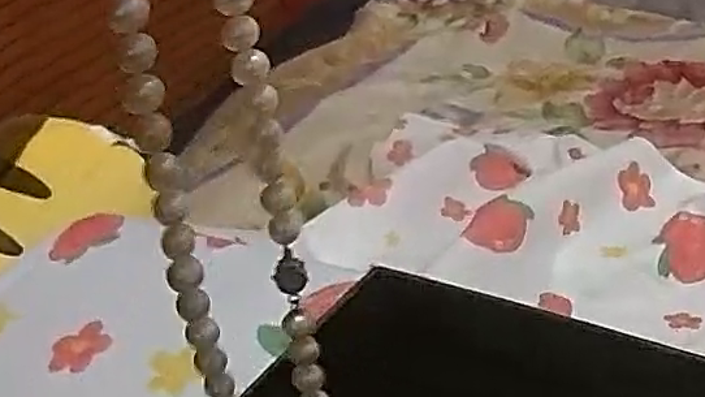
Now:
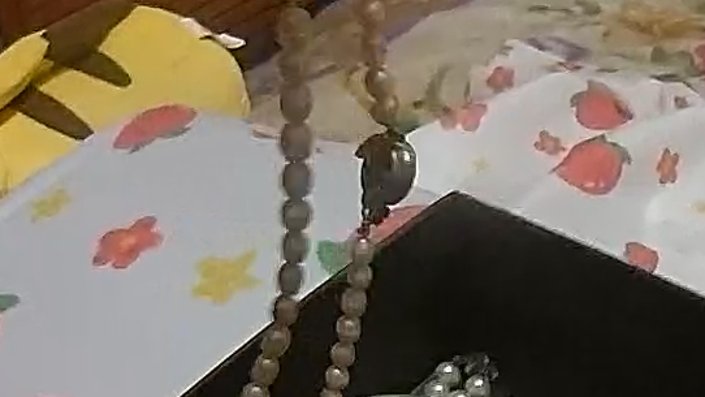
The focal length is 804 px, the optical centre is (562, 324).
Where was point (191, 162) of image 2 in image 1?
[126, 265]
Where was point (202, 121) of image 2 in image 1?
[129, 226]
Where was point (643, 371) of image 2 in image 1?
out of view
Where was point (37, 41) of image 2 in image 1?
out of view
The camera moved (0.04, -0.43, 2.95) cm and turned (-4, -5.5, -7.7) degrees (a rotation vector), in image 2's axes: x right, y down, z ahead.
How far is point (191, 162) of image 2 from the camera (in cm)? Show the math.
In image 1: (126, 265)
Lens distortion: too large to triangulate
Depth by eye ~ 35.5 cm
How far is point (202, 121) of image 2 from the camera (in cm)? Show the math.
In image 1: (129, 226)
Lens distortion: too large to triangulate
Depth by eye ~ 38.4 cm
